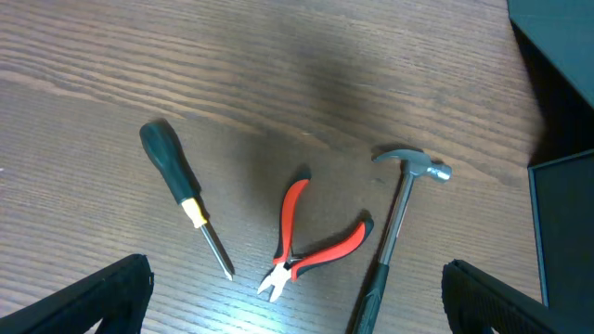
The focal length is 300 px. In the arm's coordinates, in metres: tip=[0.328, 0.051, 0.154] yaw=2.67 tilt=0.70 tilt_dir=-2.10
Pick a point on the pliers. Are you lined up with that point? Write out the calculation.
Pliers: at (290, 267)
Where the gripper would land if it went straight down: (287, 254)
Error right in the picture: about 0.002 m
Error up in the picture: about -0.010 m
Picture right, in the arm's axes = (cos(yaw), sin(yaw)) = (cos(2.67), sin(2.67)) = (-0.891, 0.454)
Picture up, in the arm's axes = (-sin(yaw), cos(yaw)) = (-0.454, -0.891)
Move = error right * picture right + error up * picture up = 0.002 * (-0.891, 0.454) + (-0.010) * (-0.454, -0.891) = (0.003, 0.010) m
Target = tip + move = (0.328, 0.051) + (0.003, 0.010) = (0.331, 0.061) m
Distance to move = sqrt(0.003^2 + 0.010^2) = 0.010 m
Lined up (within 0.02 m)? 0.010 < 0.02, so yes
